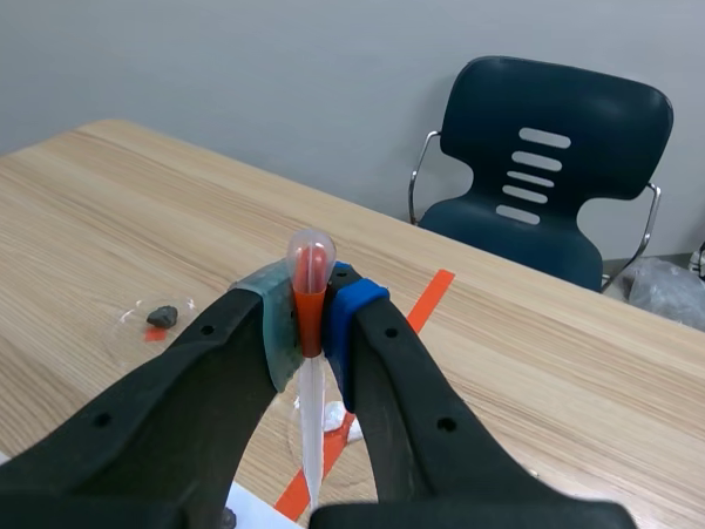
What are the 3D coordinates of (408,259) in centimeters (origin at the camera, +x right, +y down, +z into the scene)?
(6.8, -0.6, 55.6)

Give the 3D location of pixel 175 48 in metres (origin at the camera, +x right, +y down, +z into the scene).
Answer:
(-0.378, -0.461, 0.978)

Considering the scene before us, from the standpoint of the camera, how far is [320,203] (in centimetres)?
63.5

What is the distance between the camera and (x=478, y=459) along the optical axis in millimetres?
58

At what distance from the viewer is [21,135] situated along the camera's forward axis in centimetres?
109.9

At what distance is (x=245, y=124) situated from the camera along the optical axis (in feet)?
3.67

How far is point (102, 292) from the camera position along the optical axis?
0.49 meters

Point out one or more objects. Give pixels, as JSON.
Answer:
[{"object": "dropper", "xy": [312, 425]}]

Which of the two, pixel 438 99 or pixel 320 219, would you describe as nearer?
pixel 320 219

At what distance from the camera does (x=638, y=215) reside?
4.682 ft

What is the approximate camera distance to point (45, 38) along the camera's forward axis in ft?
3.10

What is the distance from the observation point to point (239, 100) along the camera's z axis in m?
1.07

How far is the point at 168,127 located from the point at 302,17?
0.41m

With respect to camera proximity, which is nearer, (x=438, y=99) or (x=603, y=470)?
(x=603, y=470)

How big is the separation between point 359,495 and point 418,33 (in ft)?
3.09

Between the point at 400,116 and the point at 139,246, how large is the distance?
2.494 feet

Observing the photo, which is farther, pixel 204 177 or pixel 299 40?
pixel 299 40

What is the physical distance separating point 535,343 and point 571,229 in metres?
0.73
